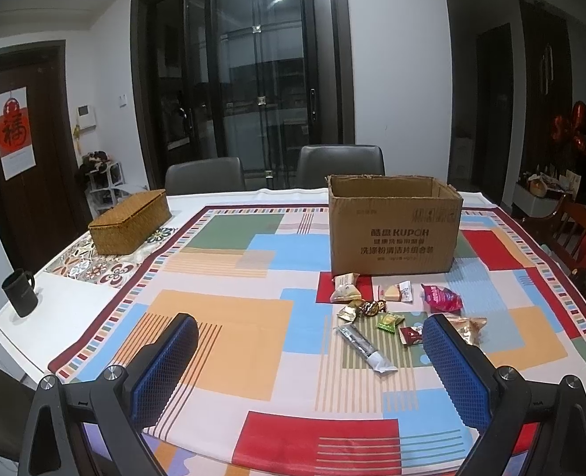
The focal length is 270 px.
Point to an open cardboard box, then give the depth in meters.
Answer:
(395, 228), 0.428 meters

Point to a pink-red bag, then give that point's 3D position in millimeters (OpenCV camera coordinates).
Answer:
(442, 297), at (228, 92, 367)

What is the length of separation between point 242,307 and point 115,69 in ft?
7.298

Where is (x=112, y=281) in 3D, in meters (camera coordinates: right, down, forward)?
(-0.429, 0.100, 0.535)

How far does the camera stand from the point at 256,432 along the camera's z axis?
0.246 meters

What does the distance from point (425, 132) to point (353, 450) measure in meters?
1.592

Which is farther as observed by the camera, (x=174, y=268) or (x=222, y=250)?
(x=222, y=250)

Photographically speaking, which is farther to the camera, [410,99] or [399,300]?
[410,99]

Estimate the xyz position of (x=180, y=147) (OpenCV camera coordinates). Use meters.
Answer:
(-1.000, -0.790, 2.174)

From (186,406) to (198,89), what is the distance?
193.5 centimetres

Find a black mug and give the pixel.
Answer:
(21, 298)

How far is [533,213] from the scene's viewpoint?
1678 mm

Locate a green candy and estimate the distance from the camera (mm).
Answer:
[390,321], 361 mm

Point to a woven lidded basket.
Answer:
[130,221]

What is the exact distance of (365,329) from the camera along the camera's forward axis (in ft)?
1.219

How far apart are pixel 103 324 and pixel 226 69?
168.9 centimetres

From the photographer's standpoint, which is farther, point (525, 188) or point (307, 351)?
point (525, 188)

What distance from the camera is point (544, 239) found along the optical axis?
0.692 m

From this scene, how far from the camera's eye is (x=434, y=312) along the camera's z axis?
1.241 feet

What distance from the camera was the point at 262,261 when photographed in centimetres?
55.7

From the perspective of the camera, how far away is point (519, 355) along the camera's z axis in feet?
0.866

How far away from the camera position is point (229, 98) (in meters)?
1.615

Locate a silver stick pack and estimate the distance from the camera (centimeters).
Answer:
(364,347), 32.6 centimeters
